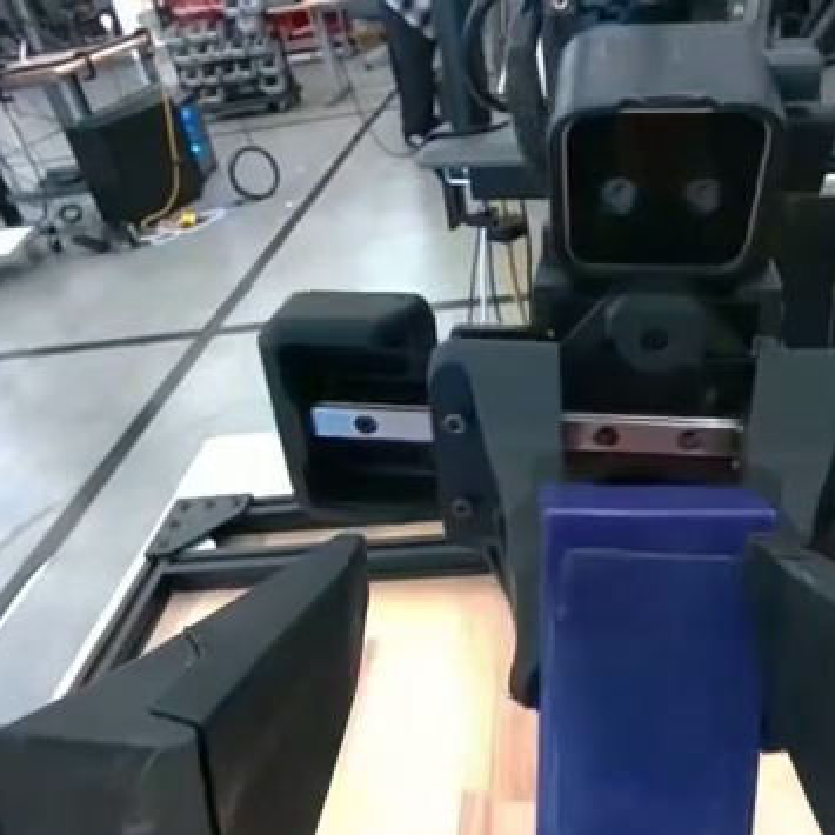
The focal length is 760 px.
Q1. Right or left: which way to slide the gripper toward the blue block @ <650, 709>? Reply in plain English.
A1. Compared with the jaws, the blue block @ <650, 709> is off to the right.

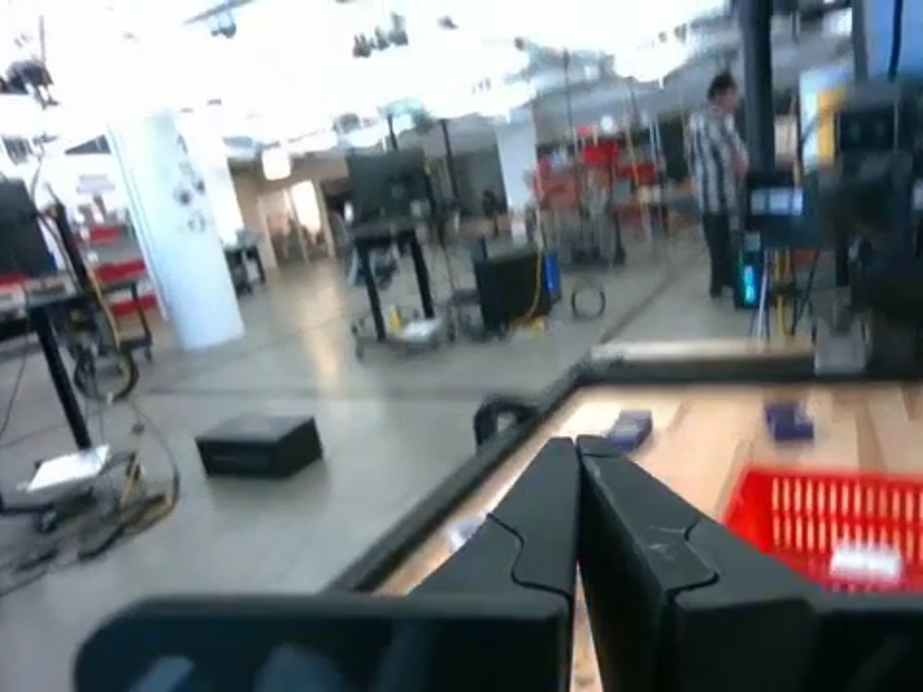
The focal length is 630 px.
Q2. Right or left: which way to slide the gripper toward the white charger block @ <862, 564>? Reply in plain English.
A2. Compared with the jaws, the white charger block @ <862, 564> is off to the right.

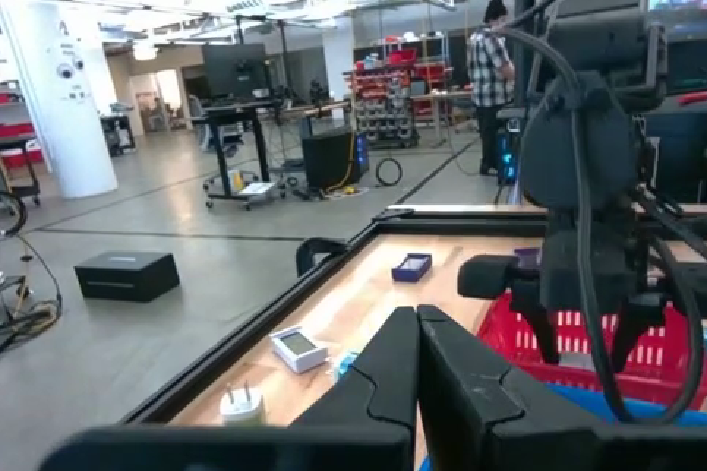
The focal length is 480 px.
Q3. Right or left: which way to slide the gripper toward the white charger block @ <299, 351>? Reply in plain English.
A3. Compared with the jaws, the white charger block @ <299, 351> is off to the left.

